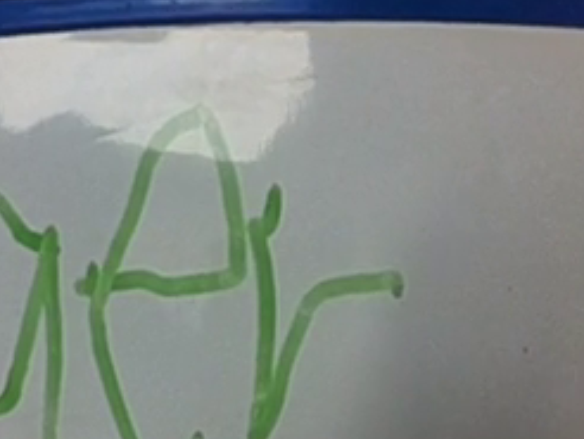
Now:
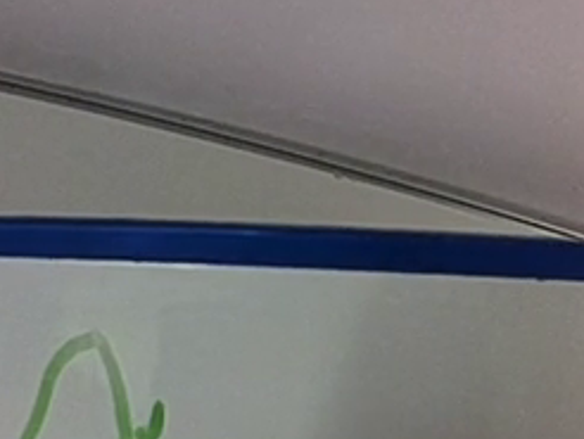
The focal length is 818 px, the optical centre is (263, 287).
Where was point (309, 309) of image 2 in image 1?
[446, 69]
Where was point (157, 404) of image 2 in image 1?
[273, 189]
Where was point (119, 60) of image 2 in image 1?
out of view
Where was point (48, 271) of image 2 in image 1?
[144, 42]
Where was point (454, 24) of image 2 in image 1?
out of view
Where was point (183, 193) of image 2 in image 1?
hidden
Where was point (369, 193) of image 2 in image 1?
hidden
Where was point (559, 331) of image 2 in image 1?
out of view
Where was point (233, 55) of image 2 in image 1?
out of view
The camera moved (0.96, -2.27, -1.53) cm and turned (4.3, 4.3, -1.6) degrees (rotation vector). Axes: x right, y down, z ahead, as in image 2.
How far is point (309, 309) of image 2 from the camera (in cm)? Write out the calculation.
Match in image 1: (446, 69)
Lens distortion: too large to triangulate
Depth by eye ≈ 11.8 cm
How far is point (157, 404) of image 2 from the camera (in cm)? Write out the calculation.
Match in image 1: (273, 189)
Lens distortion: small
Corrected for the turn = (273, 189) rotated by (-4.3, -4.3, 1.6) degrees = (214, 250)
Disparity in y = 250 - 404 = -154 px
Pixels from centre = 250 - 287 = -37 px
Depth = (focal length * move down - pixels from centre * move ahead) / disparity = (818 * (-2.27) - (-37) * (-1.53)) / (-154) = (-1856.86 - 56.61) / (-154) = -1913.47 / (-154) = 12.4 cm
